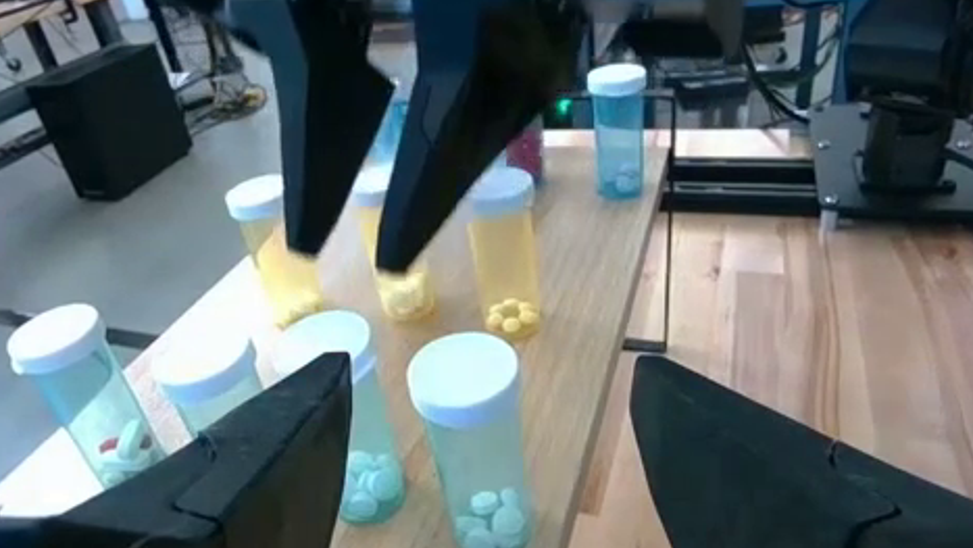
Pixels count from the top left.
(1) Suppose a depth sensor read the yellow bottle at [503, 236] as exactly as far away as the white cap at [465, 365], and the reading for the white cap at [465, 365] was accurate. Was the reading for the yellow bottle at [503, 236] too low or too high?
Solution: too low
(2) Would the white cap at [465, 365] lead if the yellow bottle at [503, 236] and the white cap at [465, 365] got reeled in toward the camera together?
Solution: yes
